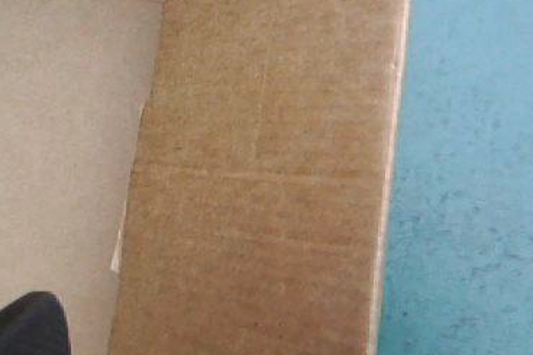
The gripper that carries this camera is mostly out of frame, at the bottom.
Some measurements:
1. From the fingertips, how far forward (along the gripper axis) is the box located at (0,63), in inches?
7.5 in
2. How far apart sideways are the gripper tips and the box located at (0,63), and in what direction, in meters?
left 0.131 m
